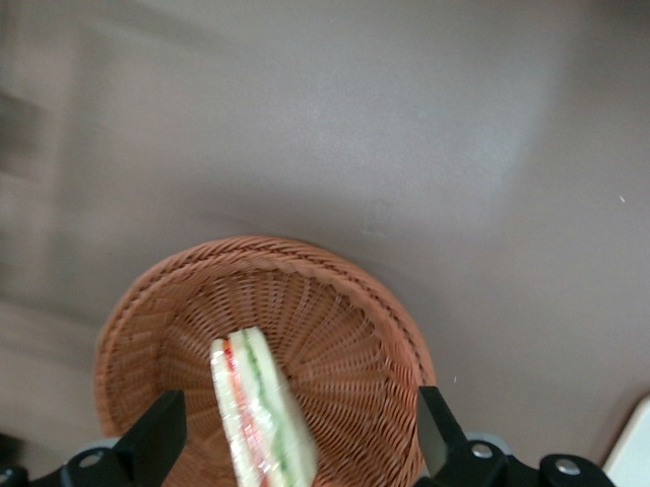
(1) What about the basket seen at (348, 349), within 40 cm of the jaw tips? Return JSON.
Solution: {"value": true}
